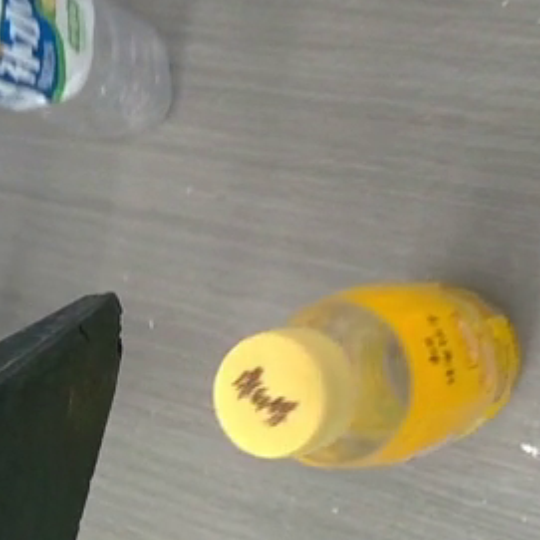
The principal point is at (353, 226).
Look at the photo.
Operator: Report the vector from the camera to the yellow bottle as three numbers in inches, with axes x right, y down, z forward.
Robot: (0.3, 1.5, 8.1)
